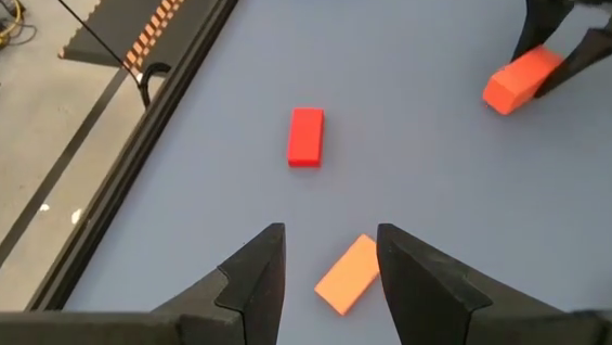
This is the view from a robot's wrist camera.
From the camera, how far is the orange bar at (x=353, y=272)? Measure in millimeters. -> Approx. 276 mm
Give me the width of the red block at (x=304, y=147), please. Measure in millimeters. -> Approx. 32 mm
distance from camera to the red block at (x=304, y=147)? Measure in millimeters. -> Approx. 336 mm
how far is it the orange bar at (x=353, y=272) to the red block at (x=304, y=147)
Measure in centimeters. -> Approx. 12.7 cm
